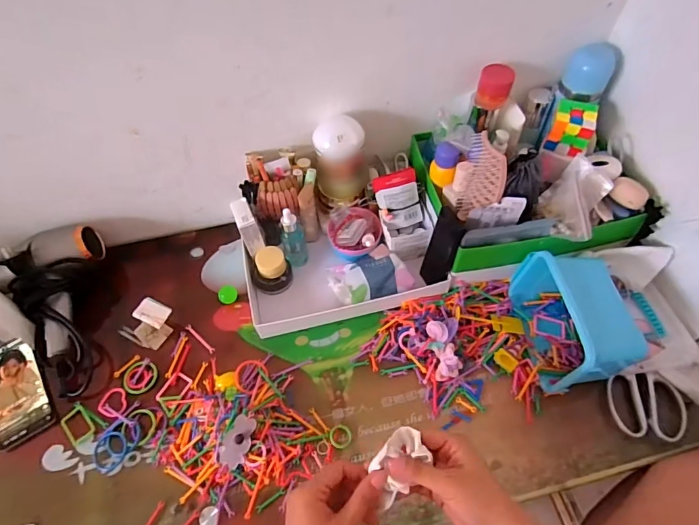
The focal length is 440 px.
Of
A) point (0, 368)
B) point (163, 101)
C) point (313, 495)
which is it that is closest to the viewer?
point (313, 495)

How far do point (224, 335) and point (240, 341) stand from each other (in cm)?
2.7

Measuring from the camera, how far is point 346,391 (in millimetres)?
619

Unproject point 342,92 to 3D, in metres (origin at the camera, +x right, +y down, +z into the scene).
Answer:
(-0.010, -0.244, 0.631)

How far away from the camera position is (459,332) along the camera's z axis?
0.644m

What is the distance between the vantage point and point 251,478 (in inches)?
21.70

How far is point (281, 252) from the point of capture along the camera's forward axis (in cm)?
67.5

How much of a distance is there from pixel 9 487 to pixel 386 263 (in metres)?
0.574

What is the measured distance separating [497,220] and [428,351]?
203 mm

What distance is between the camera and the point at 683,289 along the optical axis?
611 mm

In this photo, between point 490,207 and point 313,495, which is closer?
point 313,495

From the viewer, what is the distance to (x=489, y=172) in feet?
1.821

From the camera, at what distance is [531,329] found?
2.094 feet

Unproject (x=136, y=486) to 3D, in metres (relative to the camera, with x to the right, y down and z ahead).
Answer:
(-0.268, 0.282, 0.554)

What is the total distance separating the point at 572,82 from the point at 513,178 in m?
0.169

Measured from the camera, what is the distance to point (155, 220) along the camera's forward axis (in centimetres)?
77.0

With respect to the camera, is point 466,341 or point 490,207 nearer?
point 490,207

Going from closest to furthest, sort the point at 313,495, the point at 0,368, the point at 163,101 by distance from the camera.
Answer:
the point at 313,495
the point at 163,101
the point at 0,368

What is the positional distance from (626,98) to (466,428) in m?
0.516

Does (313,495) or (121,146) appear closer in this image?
(313,495)

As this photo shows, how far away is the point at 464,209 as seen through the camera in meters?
0.618

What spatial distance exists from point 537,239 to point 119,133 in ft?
1.964

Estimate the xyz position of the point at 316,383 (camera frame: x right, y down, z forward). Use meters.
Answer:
(-0.047, 0.172, 0.623)
